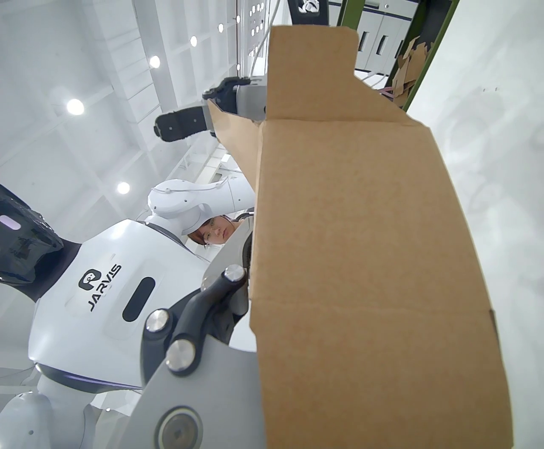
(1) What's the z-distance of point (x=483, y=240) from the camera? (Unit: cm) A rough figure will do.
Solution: Its depth is about 22 centimeters.
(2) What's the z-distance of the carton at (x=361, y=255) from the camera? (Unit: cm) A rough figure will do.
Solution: Its depth is about 6 centimeters.
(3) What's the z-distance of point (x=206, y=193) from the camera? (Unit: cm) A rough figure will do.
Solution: Its depth is about 50 centimeters.
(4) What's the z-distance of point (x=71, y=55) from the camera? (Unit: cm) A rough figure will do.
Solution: Its depth is about 302 centimeters.
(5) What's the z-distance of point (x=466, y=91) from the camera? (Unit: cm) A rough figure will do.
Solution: Its depth is about 28 centimeters.
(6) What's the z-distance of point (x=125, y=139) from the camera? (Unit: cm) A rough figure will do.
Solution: Its depth is about 416 centimeters.
